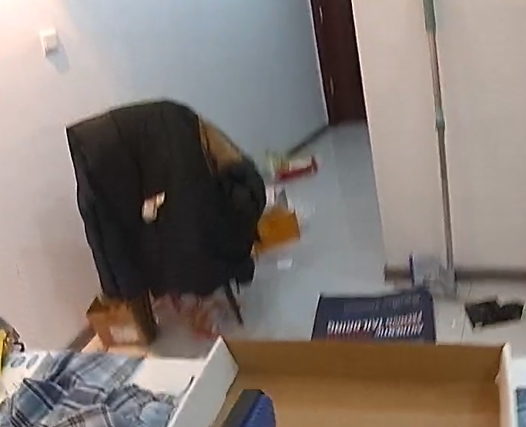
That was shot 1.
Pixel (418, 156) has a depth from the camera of 1.56 m.
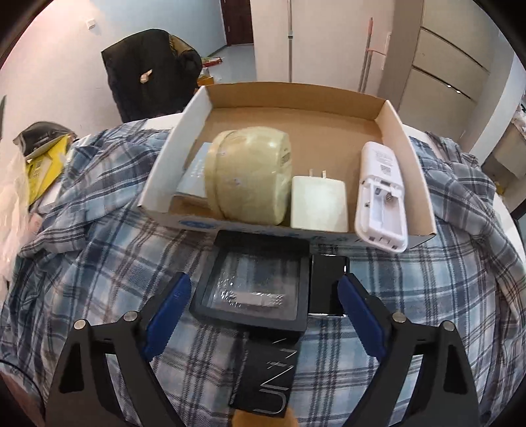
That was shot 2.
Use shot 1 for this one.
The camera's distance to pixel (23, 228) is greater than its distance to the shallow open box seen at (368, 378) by 1.41 m.
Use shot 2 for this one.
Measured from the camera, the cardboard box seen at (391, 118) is 0.18 m away.
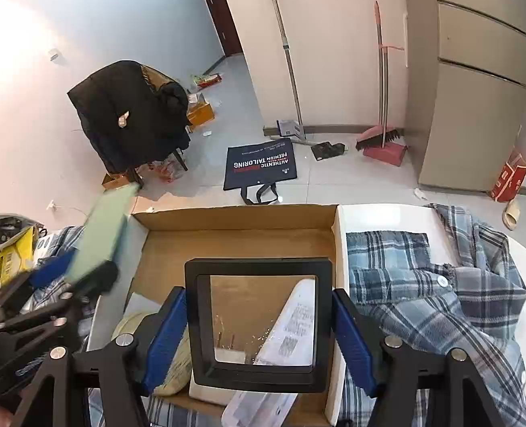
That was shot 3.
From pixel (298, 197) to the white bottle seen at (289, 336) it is 1.13 m.
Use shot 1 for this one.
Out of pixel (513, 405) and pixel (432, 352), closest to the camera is pixel (513, 405).
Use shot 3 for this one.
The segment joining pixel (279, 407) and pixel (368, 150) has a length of 1.40 m.
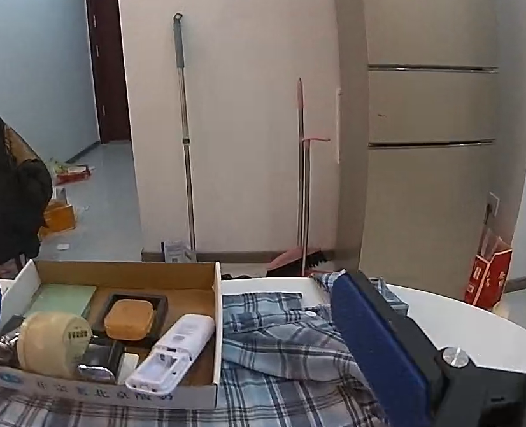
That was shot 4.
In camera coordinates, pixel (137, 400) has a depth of 0.30 m.
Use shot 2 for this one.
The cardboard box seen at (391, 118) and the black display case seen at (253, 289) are 0.24 m apart.
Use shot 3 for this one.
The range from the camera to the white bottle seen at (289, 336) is 0.16 m.
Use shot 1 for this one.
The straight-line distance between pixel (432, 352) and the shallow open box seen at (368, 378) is 0.06 m.
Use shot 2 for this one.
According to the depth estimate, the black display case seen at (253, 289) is 0.15 m from the camera.
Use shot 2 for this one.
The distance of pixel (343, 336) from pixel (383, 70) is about 1.59 m.
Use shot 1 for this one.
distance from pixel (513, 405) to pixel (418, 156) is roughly 1.40 m
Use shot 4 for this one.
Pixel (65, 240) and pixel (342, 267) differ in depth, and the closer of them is pixel (342, 267).
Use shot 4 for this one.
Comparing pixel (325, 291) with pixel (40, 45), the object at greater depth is pixel (40, 45).
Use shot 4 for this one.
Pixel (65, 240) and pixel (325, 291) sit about 2.02 m from each other.
